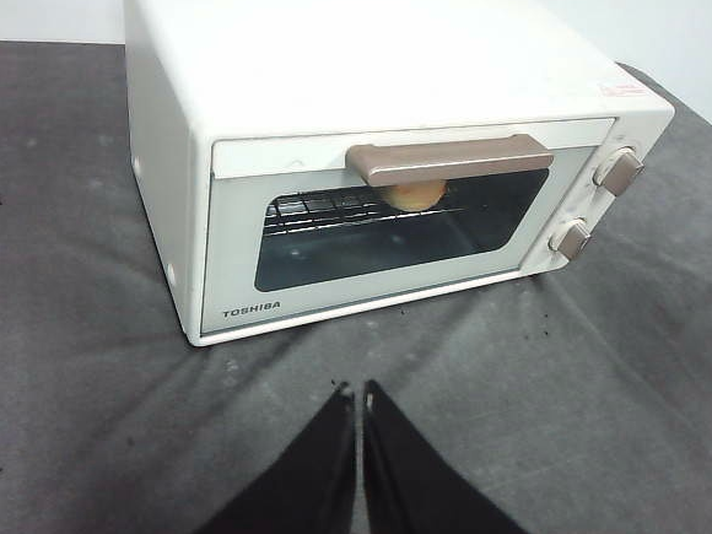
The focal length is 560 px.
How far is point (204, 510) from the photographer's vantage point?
339mm

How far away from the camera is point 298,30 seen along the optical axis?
0.360 meters

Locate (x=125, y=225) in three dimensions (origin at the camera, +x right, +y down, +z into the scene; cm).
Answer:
(-19.8, -3.6, 48.3)

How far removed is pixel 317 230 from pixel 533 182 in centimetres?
18.3

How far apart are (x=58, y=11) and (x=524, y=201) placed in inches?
21.65

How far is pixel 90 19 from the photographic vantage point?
64.2 cm

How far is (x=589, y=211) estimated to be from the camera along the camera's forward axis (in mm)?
478

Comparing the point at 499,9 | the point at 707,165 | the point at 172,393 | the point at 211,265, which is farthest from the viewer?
the point at 707,165

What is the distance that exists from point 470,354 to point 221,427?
0.704 feet

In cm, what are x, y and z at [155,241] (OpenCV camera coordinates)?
(-17.1, -2.2, 47.8)

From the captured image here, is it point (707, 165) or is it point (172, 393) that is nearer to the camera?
point (172, 393)

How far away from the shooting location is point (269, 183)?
30.5cm

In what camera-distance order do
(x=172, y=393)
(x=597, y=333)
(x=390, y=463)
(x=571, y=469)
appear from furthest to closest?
(x=597, y=333) > (x=571, y=469) > (x=172, y=393) > (x=390, y=463)

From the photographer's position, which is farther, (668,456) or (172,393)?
(668,456)

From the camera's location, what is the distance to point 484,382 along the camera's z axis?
17.96 inches

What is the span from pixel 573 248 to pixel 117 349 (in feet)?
1.235

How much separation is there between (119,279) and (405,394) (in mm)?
241

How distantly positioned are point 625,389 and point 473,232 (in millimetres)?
190

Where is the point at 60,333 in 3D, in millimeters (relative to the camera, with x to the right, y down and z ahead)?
(-208, 47, 397)

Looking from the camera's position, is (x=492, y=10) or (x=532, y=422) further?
(x=492, y=10)

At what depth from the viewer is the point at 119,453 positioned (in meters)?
0.350

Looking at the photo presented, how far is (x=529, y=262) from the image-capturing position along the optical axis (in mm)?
507

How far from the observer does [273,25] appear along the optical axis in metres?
0.357
